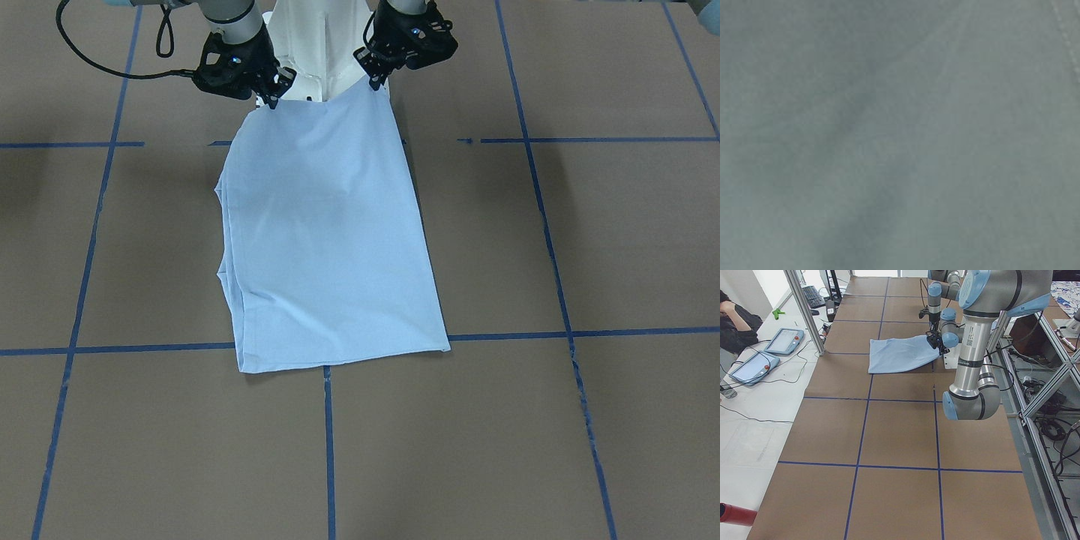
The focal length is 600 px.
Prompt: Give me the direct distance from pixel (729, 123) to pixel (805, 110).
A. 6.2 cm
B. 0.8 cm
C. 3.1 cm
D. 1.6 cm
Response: C

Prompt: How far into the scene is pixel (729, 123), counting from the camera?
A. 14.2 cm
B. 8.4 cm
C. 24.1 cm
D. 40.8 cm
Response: C

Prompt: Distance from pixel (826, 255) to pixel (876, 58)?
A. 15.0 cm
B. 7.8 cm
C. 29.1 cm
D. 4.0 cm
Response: B

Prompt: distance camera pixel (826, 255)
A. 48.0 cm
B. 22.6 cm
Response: B

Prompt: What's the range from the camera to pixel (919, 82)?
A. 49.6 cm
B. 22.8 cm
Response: B

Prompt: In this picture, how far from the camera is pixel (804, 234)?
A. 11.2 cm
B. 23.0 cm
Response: B

